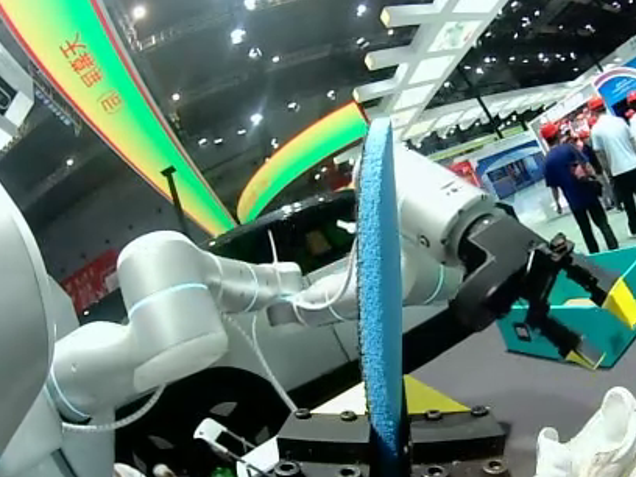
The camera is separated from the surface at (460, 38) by 19.7 feet.
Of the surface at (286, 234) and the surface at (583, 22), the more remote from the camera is the surface at (583, 22).
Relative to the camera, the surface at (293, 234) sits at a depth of 9.5 feet.
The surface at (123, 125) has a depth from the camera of 16.1 feet.
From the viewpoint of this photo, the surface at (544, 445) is 0.7 feet away.
